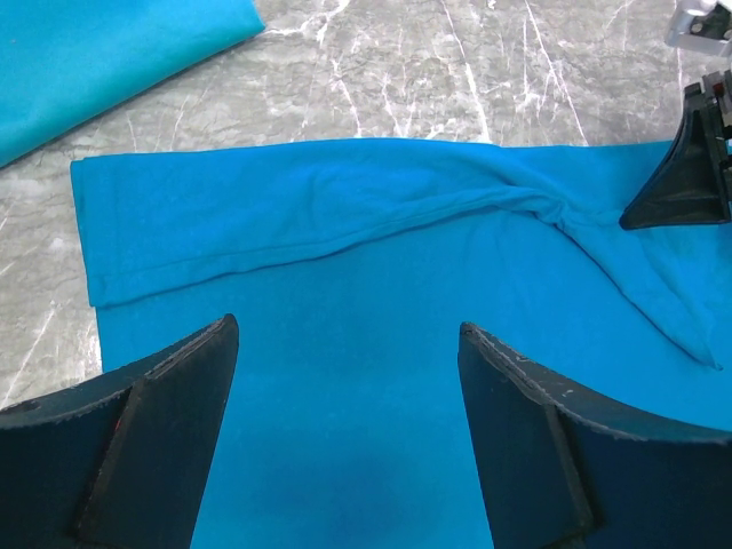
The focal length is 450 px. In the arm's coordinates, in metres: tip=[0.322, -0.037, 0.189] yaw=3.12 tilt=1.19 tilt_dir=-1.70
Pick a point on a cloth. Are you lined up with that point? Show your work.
Cloth: at (349, 252)
Where the gripper would land if lowered vertically: (290, 373)
Offset right in the picture ~ 0.039 m
Offset up in the picture ~ 0.092 m
Picture right, in the arm's axes = (cos(yaw), sin(yaw)) = (cos(3.12), sin(3.12)) = (-1.000, 0.022)
Picture up, in the arm's axes = (-sin(yaw), cos(yaw)) = (-0.022, -1.000)
Move = offset right * picture right + offset up * picture up = 0.039 * (-1.000, 0.022) + 0.092 * (-0.022, -1.000) = (-0.041, -0.091) m
Goal = tip + move = (0.322, -0.037) + (-0.041, -0.091) = (0.281, -0.128) m
Length of the move = sqrt((-0.041)**2 + (-0.091)**2) = 0.100 m
Lined up (within 0.02 m)? 0.100 >= 0.02, so no
